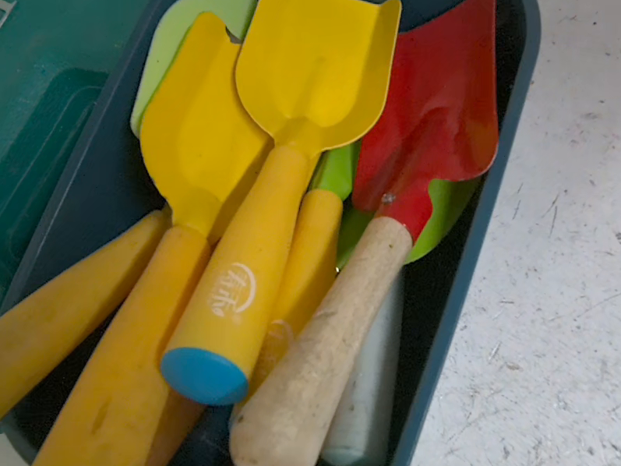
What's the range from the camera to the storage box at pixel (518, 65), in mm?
202mm
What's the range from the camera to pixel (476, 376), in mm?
226mm
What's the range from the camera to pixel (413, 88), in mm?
228mm
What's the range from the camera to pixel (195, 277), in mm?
184mm
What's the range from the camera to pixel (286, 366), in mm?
144mm
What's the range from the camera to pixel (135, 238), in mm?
227mm
